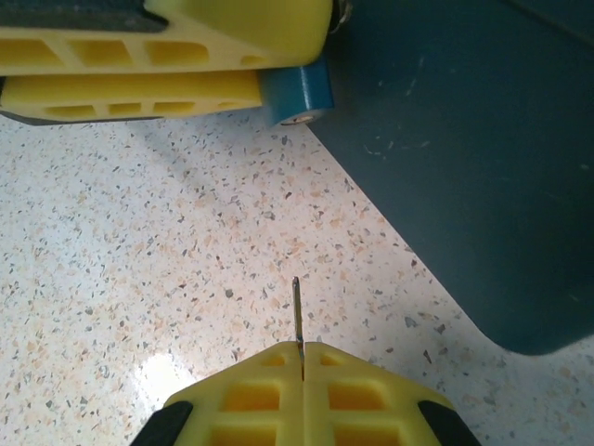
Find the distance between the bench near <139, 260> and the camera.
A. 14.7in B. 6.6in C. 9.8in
B

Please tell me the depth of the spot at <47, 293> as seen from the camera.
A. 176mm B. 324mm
A

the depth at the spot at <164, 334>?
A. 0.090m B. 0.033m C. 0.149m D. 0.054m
C

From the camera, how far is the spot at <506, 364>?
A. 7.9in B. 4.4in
B

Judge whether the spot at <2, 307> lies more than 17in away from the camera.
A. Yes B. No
B

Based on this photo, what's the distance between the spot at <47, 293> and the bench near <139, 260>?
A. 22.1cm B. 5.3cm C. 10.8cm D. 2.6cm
B

